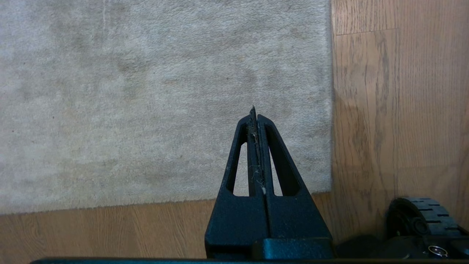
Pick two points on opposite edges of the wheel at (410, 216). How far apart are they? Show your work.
Real size ≈ 12.3 cm
Opposite edges: (386, 218), (449, 215)
Apparent size = √((449 − 386)² + (218 − 215)²) = 63 px
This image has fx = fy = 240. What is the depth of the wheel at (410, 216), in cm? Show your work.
Distance from the camera = focal length × real size / apparent size = 240 × 12.3 / 63 = 46.9 cm
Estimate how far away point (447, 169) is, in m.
0.52
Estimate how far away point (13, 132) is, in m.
0.57
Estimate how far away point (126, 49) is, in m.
0.51
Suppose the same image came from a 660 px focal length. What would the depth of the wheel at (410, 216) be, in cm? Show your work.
Distance from the camera = focal length × real size / apparent size = 660 × 12.3 / 63 = 128.9 cm
